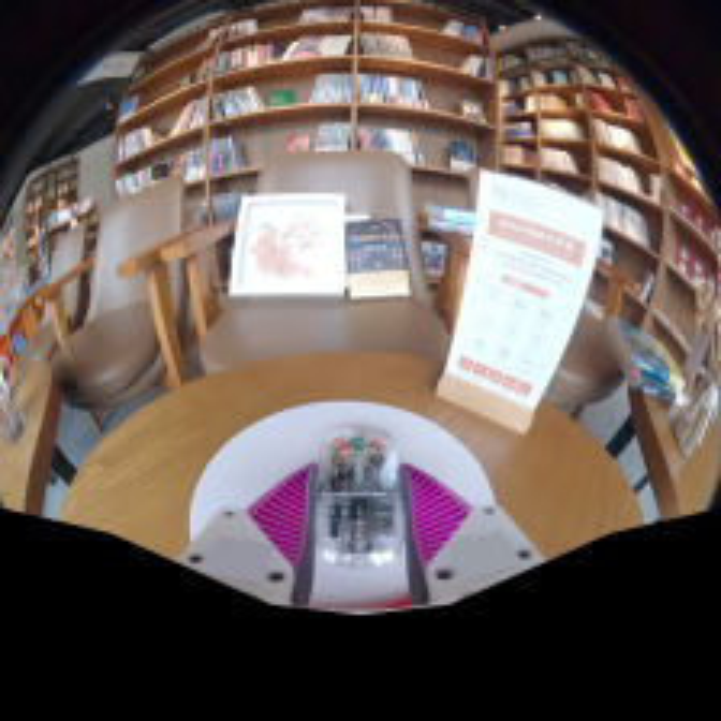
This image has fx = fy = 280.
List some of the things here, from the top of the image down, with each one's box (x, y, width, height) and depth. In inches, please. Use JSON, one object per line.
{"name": "dark blue book", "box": [451, 142, 22, 29], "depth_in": 52.9}
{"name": "brown leather chair", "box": [190, 151, 261, 222], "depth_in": 27.5}
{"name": "white paper sign", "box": [444, 171, 158, 238], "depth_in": 6.8}
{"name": "white framed picture", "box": [229, 193, 115, 103], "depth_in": 26.7}
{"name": "dark blue book", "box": [344, 219, 65, 80], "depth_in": 27.2}
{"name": "wooden sign holder", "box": [438, 373, 96, 62], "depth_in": 9.9}
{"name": "white round placemat", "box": [190, 402, 306, 206], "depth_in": 8.6}

